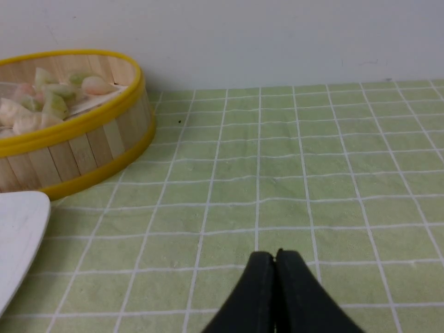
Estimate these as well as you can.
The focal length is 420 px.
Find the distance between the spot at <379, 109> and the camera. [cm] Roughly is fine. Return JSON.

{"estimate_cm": 53}

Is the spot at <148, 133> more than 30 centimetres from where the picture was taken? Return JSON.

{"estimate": true}

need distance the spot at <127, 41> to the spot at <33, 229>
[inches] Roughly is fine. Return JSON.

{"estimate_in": 13}

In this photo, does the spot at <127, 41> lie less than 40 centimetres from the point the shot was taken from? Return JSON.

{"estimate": false}

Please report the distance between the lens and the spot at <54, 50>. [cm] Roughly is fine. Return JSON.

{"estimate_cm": 63}

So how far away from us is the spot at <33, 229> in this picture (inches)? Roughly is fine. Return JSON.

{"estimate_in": 14}

